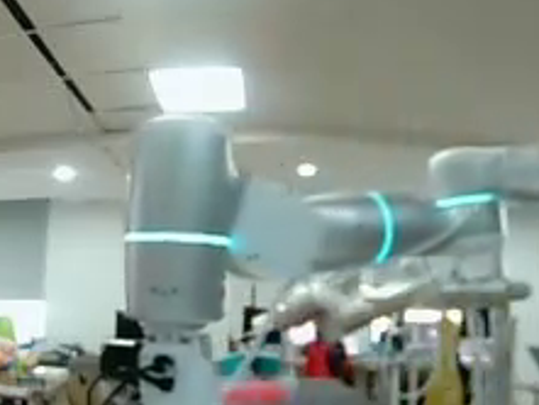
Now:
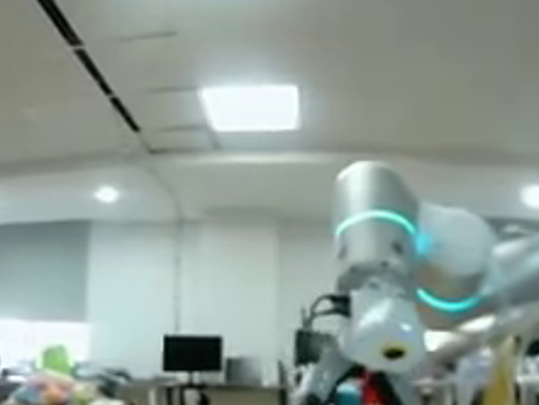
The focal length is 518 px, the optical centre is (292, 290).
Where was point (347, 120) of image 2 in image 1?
[293, 102]
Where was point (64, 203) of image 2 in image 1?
[24, 182]
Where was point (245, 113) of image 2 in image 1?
[192, 94]
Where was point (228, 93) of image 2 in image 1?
[175, 75]
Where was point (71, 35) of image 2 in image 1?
[26, 20]
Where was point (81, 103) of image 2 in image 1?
[37, 85]
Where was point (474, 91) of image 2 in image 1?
[416, 75]
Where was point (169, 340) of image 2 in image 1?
[121, 316]
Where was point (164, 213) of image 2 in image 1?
[118, 191]
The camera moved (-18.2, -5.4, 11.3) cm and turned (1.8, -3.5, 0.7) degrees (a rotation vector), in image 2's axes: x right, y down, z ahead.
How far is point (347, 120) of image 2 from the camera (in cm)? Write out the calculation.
Same point in image 1: (293, 102)
Lens distortion: too large to triangulate
Depth ≈ 350.8 cm
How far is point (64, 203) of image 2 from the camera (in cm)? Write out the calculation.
Same point in image 1: (24, 182)
Lens distortion: too large to triangulate
Depth ≈ 467.3 cm
